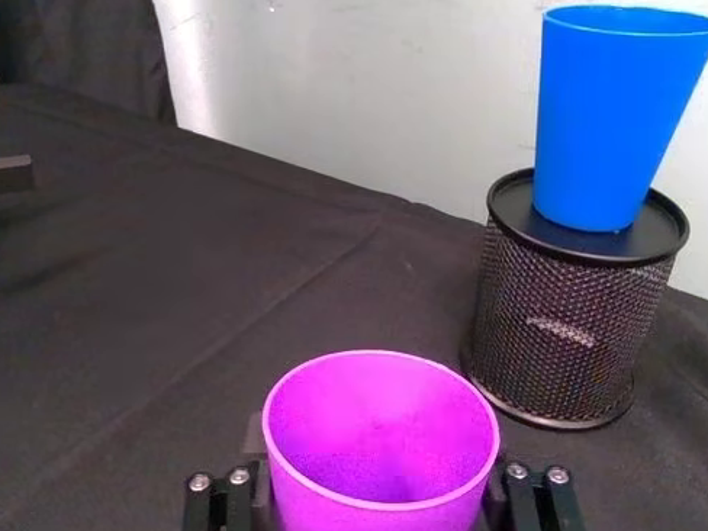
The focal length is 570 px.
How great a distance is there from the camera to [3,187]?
11.28 inches

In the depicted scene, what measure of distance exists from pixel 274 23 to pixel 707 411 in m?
0.74

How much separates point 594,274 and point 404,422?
0.366ft

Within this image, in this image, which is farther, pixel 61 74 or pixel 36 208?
pixel 61 74

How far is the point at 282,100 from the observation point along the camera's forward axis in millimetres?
884

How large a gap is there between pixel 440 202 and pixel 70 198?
49.9 cm

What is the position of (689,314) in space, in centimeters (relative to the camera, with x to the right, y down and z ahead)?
(19.9, 2.9, 34.5)

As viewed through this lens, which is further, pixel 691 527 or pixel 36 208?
pixel 36 208

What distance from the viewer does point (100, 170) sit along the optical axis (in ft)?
1.66

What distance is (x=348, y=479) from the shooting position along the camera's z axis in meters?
0.17

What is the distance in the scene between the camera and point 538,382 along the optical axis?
0.885 feet

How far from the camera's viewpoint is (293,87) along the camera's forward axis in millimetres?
858

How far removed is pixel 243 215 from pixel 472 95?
0.39 m

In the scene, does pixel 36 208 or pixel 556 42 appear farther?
pixel 36 208

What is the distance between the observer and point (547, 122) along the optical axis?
0.764ft

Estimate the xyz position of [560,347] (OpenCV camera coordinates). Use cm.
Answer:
(9.0, 3.6, 25.4)

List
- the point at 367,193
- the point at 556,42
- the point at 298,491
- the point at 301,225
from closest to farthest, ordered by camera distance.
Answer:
the point at 298,491 < the point at 556,42 < the point at 301,225 < the point at 367,193

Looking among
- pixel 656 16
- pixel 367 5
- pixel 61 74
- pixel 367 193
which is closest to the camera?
pixel 656 16

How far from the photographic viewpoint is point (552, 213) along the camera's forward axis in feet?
0.82

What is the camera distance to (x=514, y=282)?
9.92 inches

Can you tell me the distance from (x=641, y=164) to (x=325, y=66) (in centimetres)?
64.9

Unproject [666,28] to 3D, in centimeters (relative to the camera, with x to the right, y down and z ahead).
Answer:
(12.7, -9.6, 23.1)

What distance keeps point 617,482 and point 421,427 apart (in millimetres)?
145
